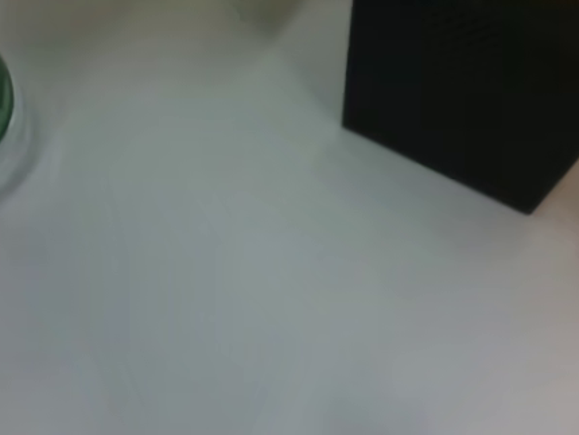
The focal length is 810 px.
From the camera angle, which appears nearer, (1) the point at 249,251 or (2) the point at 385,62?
(2) the point at 385,62

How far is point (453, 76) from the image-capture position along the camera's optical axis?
0.224 meters

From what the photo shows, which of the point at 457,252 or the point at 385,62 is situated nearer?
the point at 385,62

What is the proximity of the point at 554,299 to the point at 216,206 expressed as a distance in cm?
11.5

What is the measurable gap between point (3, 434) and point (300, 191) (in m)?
0.126

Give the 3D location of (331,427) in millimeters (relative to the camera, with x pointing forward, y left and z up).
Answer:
(256, -13, -66)

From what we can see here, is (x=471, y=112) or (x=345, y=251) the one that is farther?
(x=345, y=251)

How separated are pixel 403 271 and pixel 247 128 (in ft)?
0.243

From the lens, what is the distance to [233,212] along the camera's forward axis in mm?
279

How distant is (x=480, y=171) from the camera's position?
0.266m

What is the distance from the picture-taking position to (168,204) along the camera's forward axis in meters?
0.281

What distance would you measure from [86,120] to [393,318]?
12.9cm

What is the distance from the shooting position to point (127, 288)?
0.891 ft

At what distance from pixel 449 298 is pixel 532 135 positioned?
6.3 cm

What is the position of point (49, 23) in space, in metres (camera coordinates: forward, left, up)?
(0.304, 0.089, 0.072)

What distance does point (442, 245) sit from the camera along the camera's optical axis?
27.3 centimetres

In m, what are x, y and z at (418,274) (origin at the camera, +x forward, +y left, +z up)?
(0.271, -0.042, -0.019)

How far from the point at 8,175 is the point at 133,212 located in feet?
0.144

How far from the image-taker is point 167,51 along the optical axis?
0.299 meters

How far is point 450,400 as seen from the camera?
0.845 feet

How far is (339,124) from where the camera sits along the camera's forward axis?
0.946 feet
